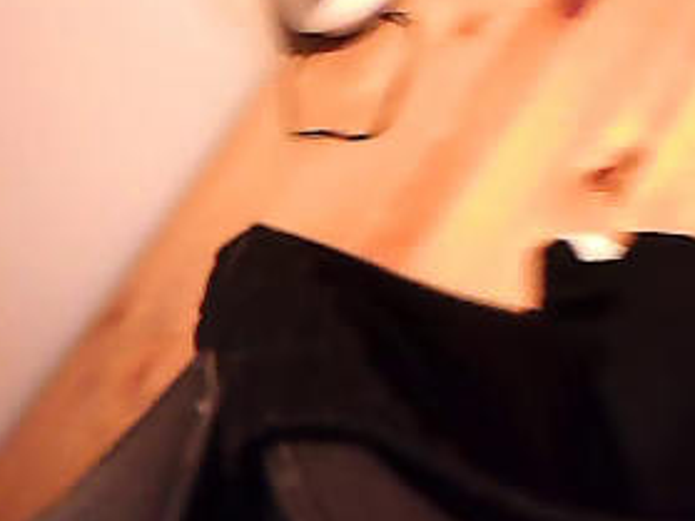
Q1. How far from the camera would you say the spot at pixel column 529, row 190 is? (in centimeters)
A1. around 65.6 cm

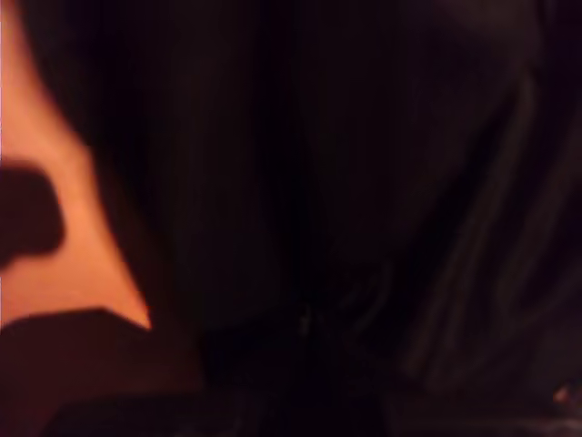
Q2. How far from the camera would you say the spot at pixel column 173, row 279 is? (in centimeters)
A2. around 12.4 cm

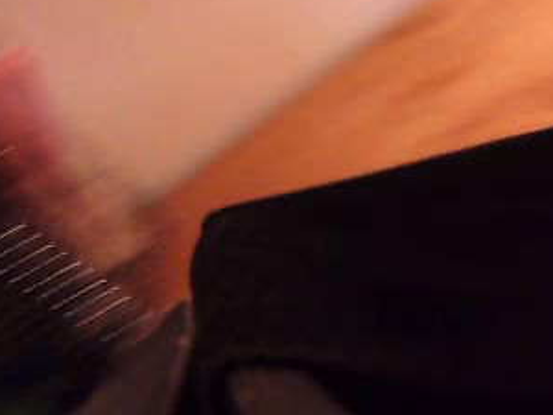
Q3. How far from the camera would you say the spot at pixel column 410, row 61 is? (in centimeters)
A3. around 63.7 cm

